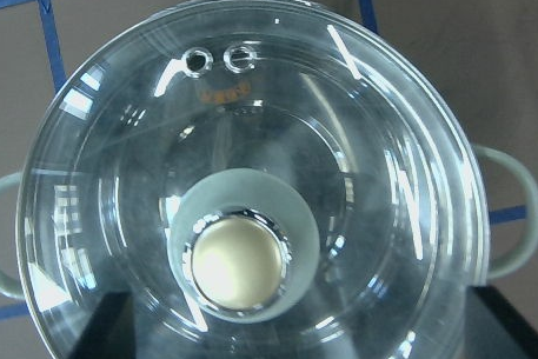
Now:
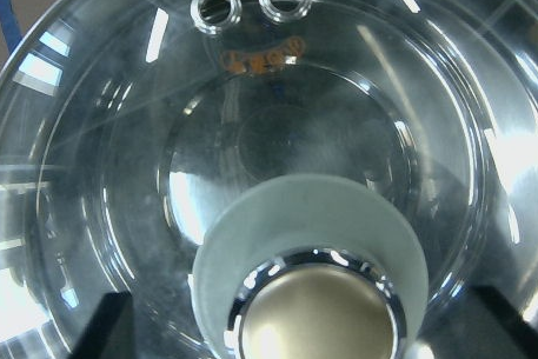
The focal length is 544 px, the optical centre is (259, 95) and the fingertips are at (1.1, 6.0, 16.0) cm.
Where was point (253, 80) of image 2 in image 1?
[234, 118]
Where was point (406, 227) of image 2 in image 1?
[308, 210]
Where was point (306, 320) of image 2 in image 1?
[231, 249]
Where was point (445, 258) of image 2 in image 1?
[371, 261]
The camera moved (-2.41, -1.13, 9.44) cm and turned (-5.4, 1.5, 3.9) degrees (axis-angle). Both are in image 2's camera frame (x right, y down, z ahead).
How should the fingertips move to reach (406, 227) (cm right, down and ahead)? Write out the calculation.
Match in image 1: (308, 210)
Lens distortion: small
Without the rotation = (308, 210) rotated by (5.4, -1.5, -3.9) degrees = (299, 154)
Disparity in x = 299 − 406 = -107 px
Pixels from centre = 299 − 259 = 40 px
Depth = (focal length × move right − pixels from centre × move ahead) / disparity = (544 × (-2.41) − 40 × 9.44) / (-107) = (-1311.04 − 377.6) / (-107) = -1688.64 / (-107) = 15.8 cm
Right of the camera = (x − centre x) × depth / focal length = (406 − 259) × 15.8 / 544 = 4.3 cm
Down from the camera = (y − centre y) × depth / focal length = (227 − 95) × 15.8 / 544 = 3.8 cm
From the fingertips = (right, down, depth) − fingertips = (4.3, 3.8, 15.8) − (1.1, 6.0, 16.0) = (3.2, -2.2, -0.2) cm
Between the fingers? no
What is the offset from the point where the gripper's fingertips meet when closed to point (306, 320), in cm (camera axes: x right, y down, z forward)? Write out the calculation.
Match in image 1: (231, 249)
Lens distortion: small
Without the rotation = (231, 249) rotated by (5.4, -1.5, -3.9) degrees = (226, 197)
Disparity in y = 197 − 320 = -123 px
Pixels from centre = 197 − 95 = 102 px
Depth = (focal length × move down − pixels from centre × move ahead) / disparity = (544 × (-1.13) − 102 × 9.44) / (-123) = (-614.72 − 962.88) / (-123) = -1577.6 / (-123) = 12.8 cm
Right of the camera = (x − centre x) × depth / focal length = (306 − 259) × 12.8 / 544 = 1.1 cm
Down from the camera = (y − centre y) × depth / focal length = (320 − 95) × 12.8 / 544 = 5.3 cm
From the fingertips = (right, down, depth) − fingertips = (1.1, 5.3, 12.8) − (1.1, 6.0, 16.0) = (0.0, -0.7, -3.2) cm
Between the fingers? maybe
